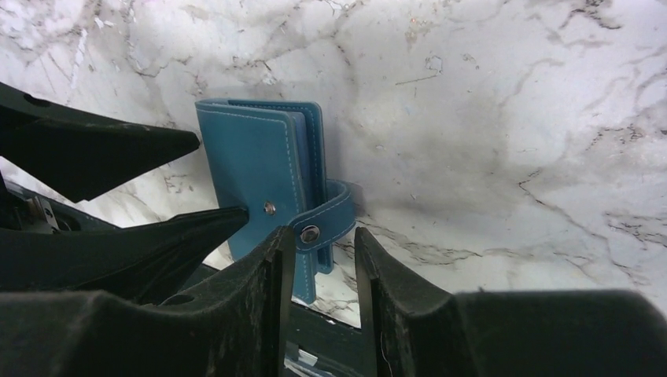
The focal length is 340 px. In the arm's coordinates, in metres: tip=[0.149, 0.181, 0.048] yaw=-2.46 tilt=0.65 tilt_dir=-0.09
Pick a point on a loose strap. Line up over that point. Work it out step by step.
Loose strap: at (323, 220)
Going straight down, the gripper lands at: (336, 221)
Offset right in the image ≈ -0.004 m
Offset up in the image ≈ 0.002 m
Image right, in the arm's axes = (cos(yaw), sin(yaw)) = (cos(-2.46), sin(-2.46)) = (-0.777, -0.630)
Image up, in the arm's axes = (-sin(yaw), cos(yaw)) = (0.630, -0.777)
Move = offset right × image right + offset up × image up = -0.004 × (-0.777, -0.630) + 0.002 × (0.630, -0.777) = (0.004, 0.001) m
New position = tip + move = (0.149, 0.181) + (0.004, 0.001) = (0.153, 0.182) m
Length of the move = √(0.004² + 0.001²) = 0.004 m
Lined up already (within 0.02 m)? 0.004 < 0.02, so yes
